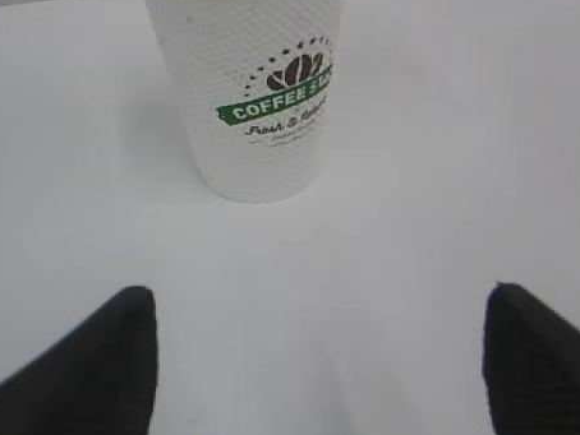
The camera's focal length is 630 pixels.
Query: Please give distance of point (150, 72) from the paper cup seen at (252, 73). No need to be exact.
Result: About 6 in apart.
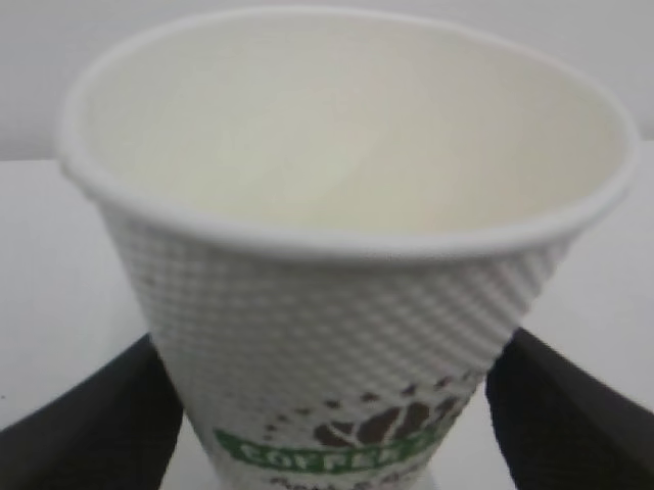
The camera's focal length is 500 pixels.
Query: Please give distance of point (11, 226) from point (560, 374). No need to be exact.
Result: About 9 in apart.
